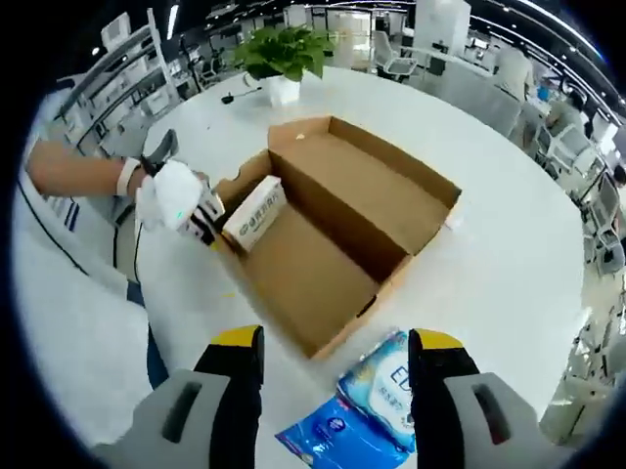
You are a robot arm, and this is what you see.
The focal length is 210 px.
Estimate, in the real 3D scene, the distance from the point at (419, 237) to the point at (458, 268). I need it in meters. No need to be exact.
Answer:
0.10m
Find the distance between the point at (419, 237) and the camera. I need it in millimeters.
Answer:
247mm
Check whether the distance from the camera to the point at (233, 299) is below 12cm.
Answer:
No
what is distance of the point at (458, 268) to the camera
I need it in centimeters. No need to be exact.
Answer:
28cm
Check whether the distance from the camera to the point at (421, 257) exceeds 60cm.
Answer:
No
